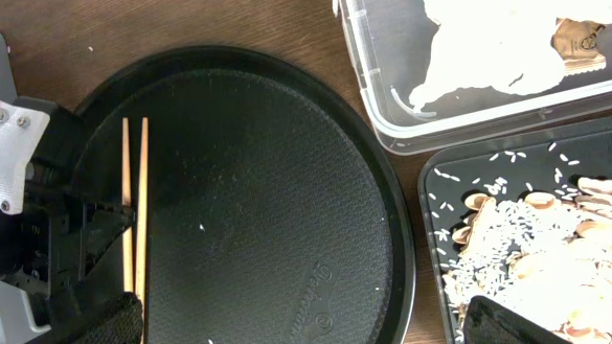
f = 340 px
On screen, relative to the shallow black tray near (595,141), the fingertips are lower.
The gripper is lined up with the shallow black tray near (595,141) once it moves 8.0 in to the right and 0.1 in up.
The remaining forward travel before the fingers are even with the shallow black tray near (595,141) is 6.1 in.
